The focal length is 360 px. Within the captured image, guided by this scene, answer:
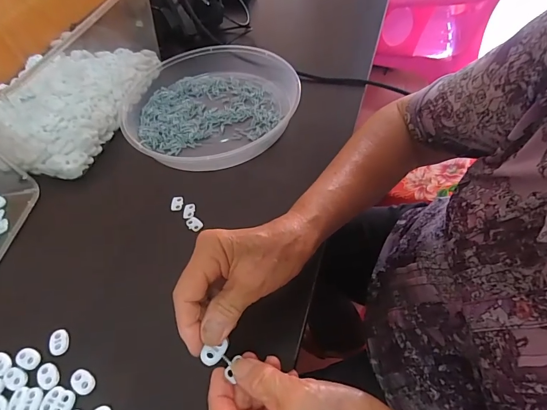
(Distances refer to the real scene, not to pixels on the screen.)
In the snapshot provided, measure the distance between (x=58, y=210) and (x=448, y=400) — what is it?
452 mm

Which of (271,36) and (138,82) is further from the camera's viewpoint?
(271,36)

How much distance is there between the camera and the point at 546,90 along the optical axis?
226 mm

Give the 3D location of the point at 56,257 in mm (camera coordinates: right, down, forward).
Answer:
(-231, 56, 384)

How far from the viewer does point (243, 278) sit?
251mm

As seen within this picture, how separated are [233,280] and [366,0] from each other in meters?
0.703

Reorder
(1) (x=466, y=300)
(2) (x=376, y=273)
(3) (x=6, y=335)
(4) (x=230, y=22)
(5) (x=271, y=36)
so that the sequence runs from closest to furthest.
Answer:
(1) (x=466, y=300)
(3) (x=6, y=335)
(2) (x=376, y=273)
(4) (x=230, y=22)
(5) (x=271, y=36)

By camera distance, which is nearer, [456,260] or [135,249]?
[456,260]

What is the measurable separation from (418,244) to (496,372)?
6.03 inches

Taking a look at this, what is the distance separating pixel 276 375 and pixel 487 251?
17.9 centimetres

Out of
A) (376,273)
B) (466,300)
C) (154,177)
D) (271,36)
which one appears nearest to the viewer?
(466,300)

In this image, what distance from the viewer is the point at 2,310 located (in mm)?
356

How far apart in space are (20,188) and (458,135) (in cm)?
48.5

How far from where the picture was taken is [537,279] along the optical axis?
24.1cm

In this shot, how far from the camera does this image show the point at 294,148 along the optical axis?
0.457 meters

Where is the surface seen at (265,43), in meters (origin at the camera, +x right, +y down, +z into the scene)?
(-0.017, -0.343, 0.768)

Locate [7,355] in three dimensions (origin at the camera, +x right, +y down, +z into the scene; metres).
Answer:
(-0.239, 0.135, 0.325)

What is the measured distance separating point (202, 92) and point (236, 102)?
64 millimetres

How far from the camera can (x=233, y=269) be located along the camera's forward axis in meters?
0.257

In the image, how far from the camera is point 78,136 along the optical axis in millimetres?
461

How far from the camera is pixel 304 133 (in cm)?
46.8

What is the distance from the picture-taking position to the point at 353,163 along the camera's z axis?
33.6 cm

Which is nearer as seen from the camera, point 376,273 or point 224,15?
point 376,273
